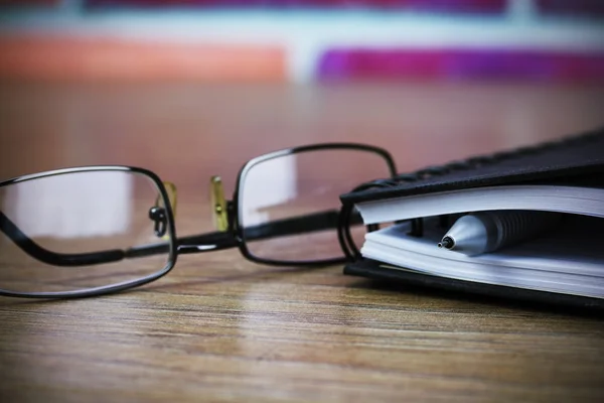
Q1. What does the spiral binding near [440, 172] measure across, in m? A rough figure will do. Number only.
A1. 0.02

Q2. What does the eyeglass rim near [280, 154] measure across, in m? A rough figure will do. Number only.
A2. 0.05

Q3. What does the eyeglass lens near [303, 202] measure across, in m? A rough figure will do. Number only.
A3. 0.05

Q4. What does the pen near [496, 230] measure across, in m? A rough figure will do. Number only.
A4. 0.01

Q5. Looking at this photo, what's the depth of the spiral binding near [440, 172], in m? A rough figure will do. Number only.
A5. 0.37

